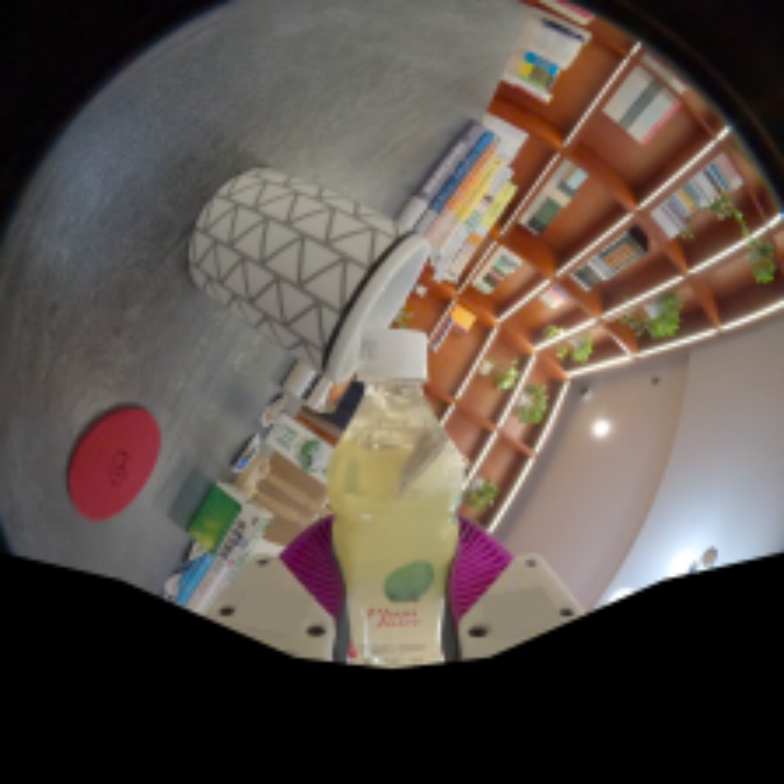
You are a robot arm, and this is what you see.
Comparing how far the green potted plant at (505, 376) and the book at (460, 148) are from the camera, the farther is the green potted plant.
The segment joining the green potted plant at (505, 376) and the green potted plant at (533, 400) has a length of 335 millimeters.
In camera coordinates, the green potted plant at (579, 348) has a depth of 2159 millimeters.
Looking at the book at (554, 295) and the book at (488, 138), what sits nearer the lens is the book at (488, 138).
